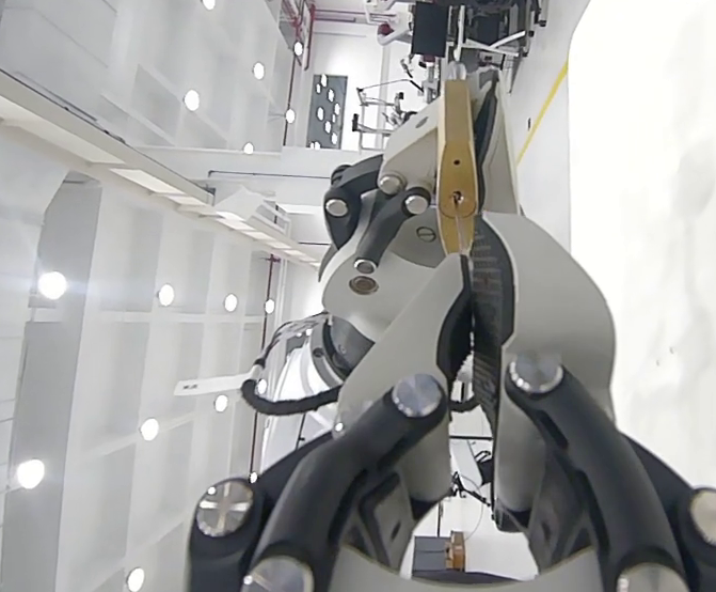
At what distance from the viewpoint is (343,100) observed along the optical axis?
651.3 centimetres

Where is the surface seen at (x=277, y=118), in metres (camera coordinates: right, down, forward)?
(-0.991, -2.313, 6.651)

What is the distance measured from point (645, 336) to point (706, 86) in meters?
0.18

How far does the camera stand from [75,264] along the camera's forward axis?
4.29 meters

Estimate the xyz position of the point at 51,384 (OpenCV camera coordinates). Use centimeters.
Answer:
(-227.5, 64.8, 423.3)

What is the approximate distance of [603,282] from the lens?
0.43 metres

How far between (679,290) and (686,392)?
0.208 ft

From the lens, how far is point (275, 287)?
7.20 m

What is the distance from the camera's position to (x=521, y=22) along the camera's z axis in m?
4.32

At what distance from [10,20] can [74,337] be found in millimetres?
2295

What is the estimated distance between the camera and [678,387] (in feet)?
0.97

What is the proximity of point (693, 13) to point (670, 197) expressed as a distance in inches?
4.53

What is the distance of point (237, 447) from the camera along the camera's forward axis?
7161 millimetres

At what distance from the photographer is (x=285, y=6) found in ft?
21.18

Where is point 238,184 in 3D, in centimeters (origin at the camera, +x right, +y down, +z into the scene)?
(-116.9, -115.2, 535.1)

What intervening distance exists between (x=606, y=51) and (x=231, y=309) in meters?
6.58

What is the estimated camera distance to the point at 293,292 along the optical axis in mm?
7214
